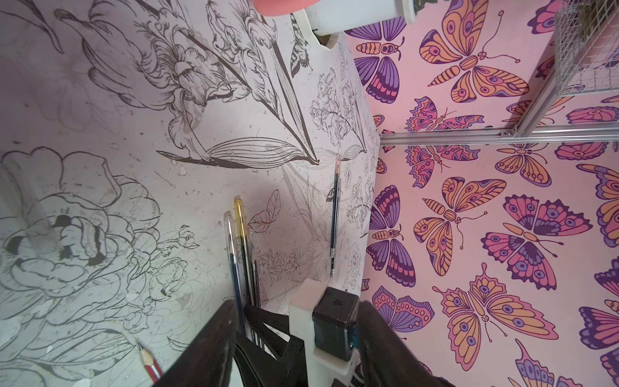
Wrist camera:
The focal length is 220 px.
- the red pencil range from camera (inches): 6.6
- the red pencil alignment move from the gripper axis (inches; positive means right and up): -4.5, -4.0
